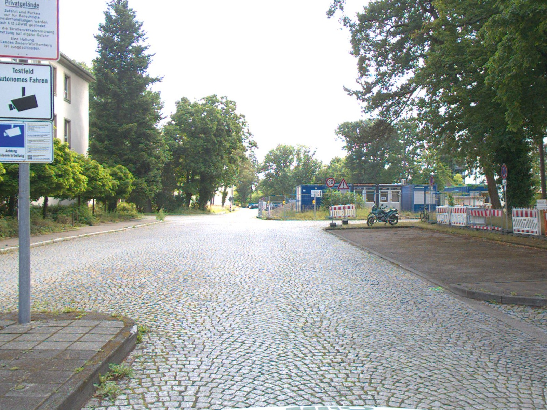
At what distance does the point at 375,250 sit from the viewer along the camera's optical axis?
745 inches

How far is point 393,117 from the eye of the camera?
39831 millimetres

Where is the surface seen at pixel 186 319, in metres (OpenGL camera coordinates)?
(-1.11, -1.41, -7.18)

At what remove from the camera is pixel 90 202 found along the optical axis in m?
43.7

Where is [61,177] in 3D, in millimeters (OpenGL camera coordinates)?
(-9680, 1197, -25693)

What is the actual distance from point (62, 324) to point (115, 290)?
3.32 m

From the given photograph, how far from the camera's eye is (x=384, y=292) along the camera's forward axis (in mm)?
10075

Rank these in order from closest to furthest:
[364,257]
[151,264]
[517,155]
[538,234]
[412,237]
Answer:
[151,264]
[364,257]
[538,234]
[412,237]
[517,155]

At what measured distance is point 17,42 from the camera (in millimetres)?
6154

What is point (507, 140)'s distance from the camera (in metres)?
25.8

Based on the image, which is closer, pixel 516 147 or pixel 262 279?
pixel 262 279

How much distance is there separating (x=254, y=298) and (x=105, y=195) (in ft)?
104

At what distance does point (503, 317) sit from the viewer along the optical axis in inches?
314

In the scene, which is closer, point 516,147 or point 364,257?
point 364,257

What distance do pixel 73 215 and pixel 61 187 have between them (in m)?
10.9

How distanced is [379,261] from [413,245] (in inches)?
196

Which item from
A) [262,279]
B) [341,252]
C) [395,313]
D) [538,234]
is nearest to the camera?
[395,313]

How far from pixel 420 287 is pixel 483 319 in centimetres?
307

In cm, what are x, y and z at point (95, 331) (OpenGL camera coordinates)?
(-182, -124, -578)

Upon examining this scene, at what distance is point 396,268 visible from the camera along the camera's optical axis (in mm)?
13767

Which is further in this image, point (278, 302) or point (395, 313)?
point (278, 302)

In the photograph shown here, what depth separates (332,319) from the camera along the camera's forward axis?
744cm

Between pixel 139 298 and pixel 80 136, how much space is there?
42.3m
